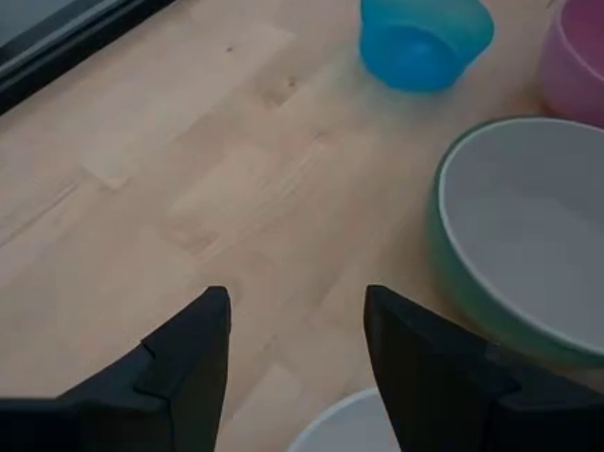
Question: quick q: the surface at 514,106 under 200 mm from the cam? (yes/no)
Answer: no

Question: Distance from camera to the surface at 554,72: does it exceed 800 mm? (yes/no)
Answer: no

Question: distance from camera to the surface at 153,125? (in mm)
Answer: 370 mm

